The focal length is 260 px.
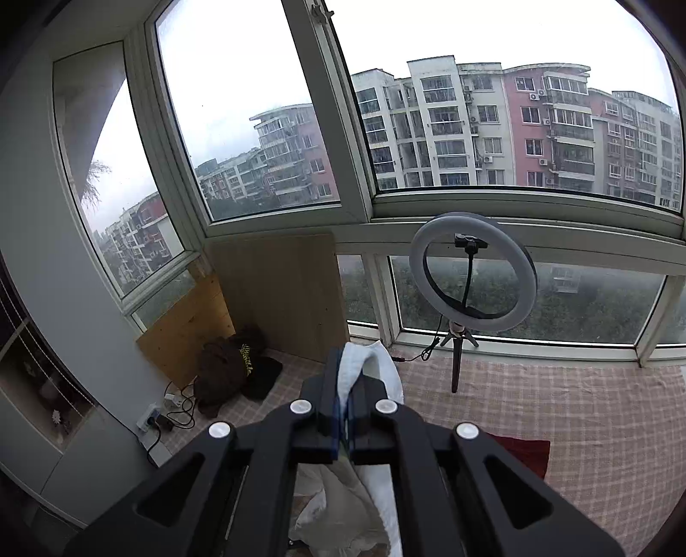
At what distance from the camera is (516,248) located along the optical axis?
32.7 centimetres

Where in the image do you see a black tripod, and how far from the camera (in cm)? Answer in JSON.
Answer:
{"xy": [456, 360], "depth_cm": 61.5}

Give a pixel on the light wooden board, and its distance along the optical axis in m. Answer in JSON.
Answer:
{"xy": [279, 291], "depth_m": 0.818}

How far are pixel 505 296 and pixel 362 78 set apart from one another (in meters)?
0.62

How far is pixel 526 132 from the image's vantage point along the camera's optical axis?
1.220ft

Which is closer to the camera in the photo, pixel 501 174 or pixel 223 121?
pixel 501 174

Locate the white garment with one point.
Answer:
(369,369)

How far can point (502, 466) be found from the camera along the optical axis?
5.2cm

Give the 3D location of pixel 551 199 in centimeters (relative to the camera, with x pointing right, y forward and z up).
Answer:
(43.3, 40.3, 18.2)

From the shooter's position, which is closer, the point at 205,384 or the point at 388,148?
the point at 388,148

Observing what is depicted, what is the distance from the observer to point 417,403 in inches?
25.25

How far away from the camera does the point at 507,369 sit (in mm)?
626

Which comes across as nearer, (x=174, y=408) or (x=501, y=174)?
(x=501, y=174)

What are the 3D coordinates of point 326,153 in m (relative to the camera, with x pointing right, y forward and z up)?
(-0.040, 0.578, 0.318)

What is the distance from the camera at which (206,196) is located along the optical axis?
2.849 feet

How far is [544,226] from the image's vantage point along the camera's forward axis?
40.1cm

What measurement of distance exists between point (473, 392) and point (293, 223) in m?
0.68

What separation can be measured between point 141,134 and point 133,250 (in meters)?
0.48

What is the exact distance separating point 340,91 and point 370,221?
315 millimetres

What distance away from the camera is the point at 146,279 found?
83.5 centimetres
